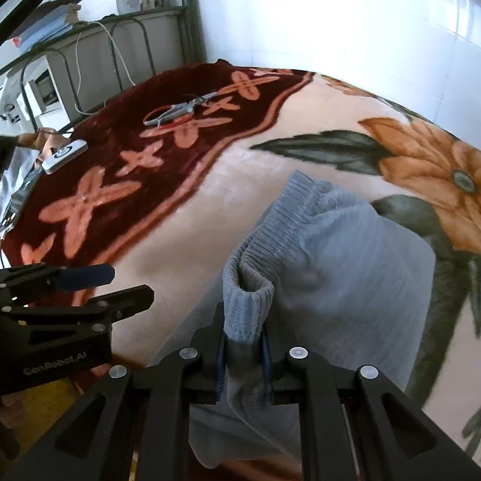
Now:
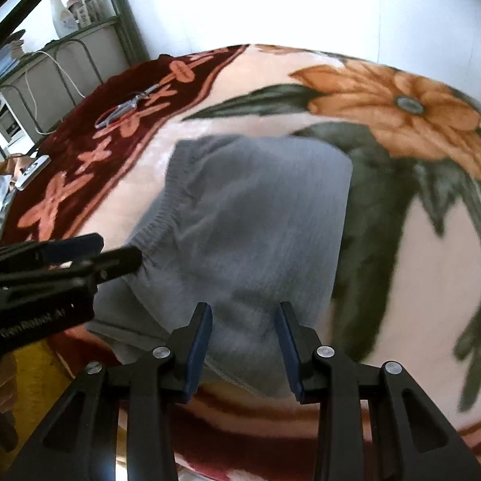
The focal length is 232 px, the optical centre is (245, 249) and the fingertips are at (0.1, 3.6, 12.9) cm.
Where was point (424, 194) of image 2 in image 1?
[473, 293]
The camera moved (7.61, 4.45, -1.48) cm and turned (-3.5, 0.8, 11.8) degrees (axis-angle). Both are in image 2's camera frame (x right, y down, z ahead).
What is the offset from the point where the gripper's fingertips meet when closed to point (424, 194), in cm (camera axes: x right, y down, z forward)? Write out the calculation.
Same point in image 1: (473, 293)
Lens distortion: too large to triangulate
Depth by eye: about 18.1 cm
Right of the camera: about 18.5 cm
Down from the camera: about -5.7 cm
Offset = (right, down, depth) - fingertips = (18.5, -5.7, 18.1) - (0.1, 3.6, 12.9) = (18.4, -9.3, 5.2) cm
Between the fingers? no
